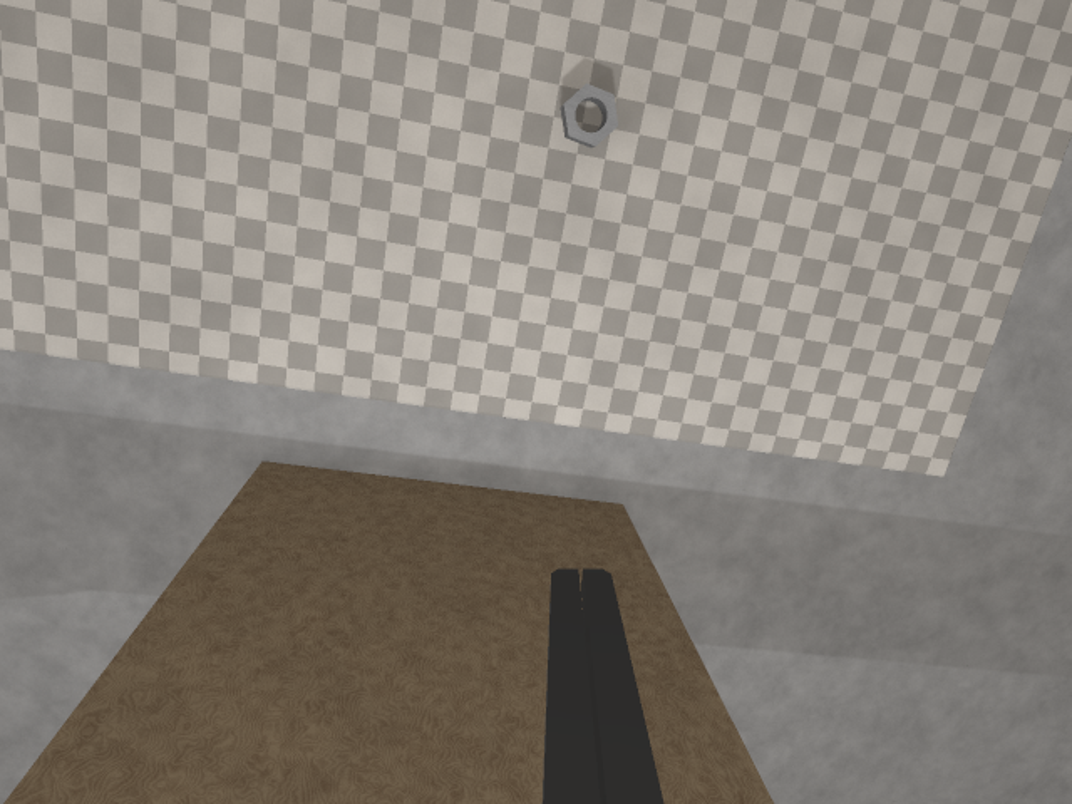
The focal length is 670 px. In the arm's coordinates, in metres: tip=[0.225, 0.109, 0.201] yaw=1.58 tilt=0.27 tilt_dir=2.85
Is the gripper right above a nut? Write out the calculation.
Nut: at (607, 116)
Where the gripper would land: (498, 304)
Offset right in the image ≈ 0.053 m
Offset up in the image ≈ 0.097 m
Image right, in the arm's axes = (cos(yaw), sin(yaw)) = (cos(1.58), sin(1.58)) = (-0.009, 1.000)
Image up, in the arm's axes = (-sin(yaw), cos(yaw)) = (-1.000, -0.009)
Move = offset right * image right + offset up * image up = 0.053 * (-0.009, 1.000) + 0.097 * (-1.000, -0.009) = (-0.097, 0.052) m
New position = tip + move = (0.225, 0.109) + (-0.097, 0.052) = (0.128, 0.161) m
Distance to move = sqrt((-0.097)^2 + 0.052^2) = 0.110 m
Lined up (within 0.02 m)? 0.110 >= 0.02, so no
